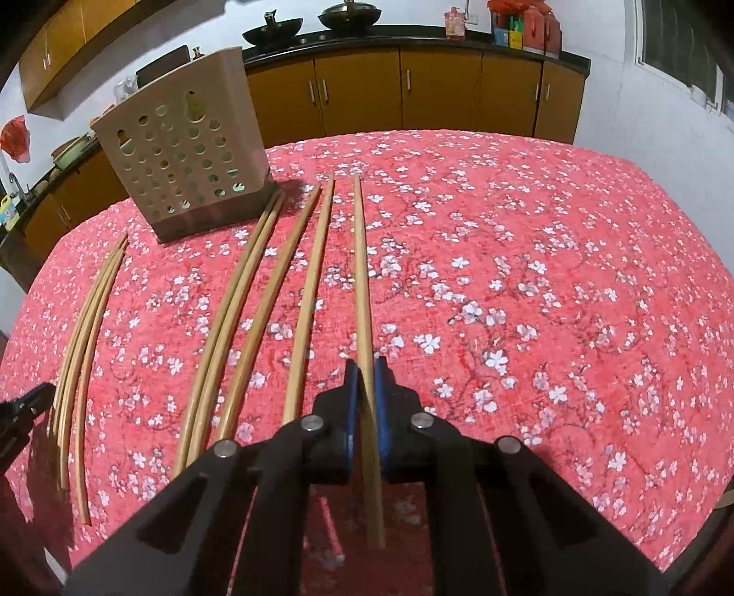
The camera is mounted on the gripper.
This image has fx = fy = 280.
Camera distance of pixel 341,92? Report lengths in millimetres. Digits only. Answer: 1003
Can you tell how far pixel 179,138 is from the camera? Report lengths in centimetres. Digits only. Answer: 14.6
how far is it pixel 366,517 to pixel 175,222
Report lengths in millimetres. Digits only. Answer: 259
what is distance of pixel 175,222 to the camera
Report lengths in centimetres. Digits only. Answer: 20.4
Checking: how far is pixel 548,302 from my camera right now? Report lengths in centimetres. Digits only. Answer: 14.1
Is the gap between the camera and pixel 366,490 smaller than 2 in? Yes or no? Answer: No
